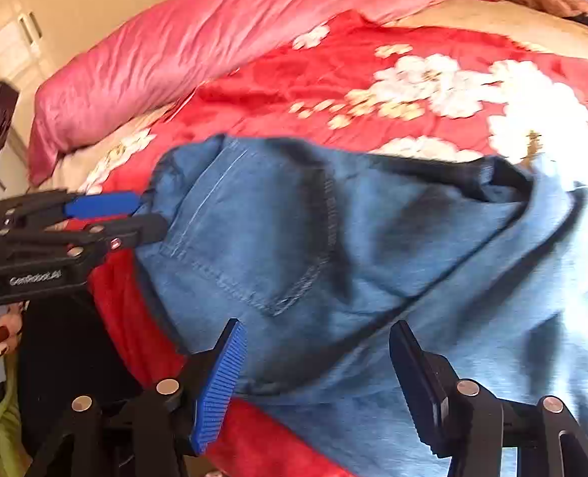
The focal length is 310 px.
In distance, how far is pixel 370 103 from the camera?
304mm

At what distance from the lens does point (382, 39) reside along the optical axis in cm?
47.0

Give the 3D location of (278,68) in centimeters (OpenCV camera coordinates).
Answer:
(-2.8, -26.2, 42.4)

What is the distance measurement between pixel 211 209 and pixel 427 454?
0.194 meters

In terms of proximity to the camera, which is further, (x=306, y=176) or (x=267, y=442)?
(x=306, y=176)

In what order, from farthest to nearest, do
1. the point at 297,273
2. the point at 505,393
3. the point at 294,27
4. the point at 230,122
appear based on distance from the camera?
1. the point at 294,27
2. the point at 230,122
3. the point at 297,273
4. the point at 505,393

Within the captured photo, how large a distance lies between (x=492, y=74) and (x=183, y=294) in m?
0.429

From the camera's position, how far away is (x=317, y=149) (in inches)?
8.65

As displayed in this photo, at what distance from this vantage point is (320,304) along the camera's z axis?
168mm

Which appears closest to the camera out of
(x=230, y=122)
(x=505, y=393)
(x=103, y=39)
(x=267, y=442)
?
(x=505, y=393)

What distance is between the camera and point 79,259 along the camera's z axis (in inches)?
4.55

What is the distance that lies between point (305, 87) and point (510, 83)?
0.271 m

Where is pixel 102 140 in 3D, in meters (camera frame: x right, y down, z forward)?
(-0.402, -0.205, 0.531)

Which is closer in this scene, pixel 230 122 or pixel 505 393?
pixel 505 393

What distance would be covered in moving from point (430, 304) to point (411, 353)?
61 mm

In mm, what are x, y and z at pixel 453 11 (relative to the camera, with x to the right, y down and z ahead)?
(522, -793, 738)

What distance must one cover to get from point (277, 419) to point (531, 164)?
24.5cm

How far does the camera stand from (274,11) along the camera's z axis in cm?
52.0

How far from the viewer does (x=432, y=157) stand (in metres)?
0.228

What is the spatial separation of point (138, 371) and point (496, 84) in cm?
48.7

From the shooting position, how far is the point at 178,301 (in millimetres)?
179

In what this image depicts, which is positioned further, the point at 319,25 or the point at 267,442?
the point at 319,25

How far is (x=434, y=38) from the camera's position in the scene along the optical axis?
0.410 m
